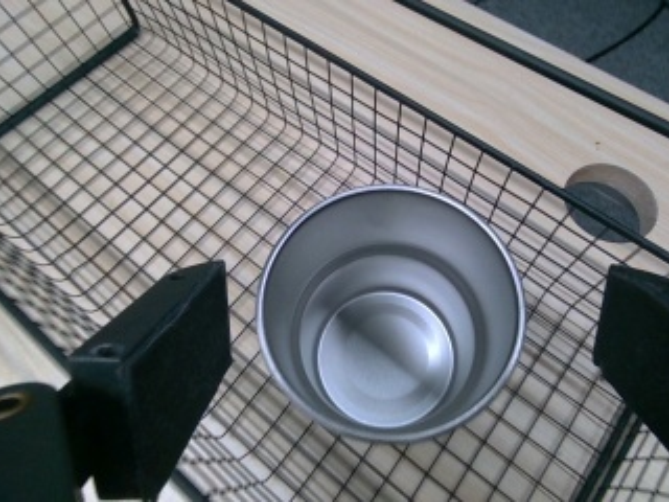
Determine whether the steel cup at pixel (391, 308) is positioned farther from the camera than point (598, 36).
no

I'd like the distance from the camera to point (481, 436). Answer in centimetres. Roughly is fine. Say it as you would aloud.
nineteen centimetres

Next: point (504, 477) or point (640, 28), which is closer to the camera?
point (504, 477)

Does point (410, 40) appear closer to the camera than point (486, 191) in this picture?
no

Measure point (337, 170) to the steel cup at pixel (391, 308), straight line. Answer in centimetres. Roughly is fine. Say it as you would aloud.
eleven centimetres

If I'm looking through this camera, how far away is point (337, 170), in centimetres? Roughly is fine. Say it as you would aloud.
twenty-five centimetres

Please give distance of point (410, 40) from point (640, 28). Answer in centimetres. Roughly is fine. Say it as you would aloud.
one hundred twenty-five centimetres

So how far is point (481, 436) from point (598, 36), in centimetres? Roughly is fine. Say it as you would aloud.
one hundred thirty-three centimetres

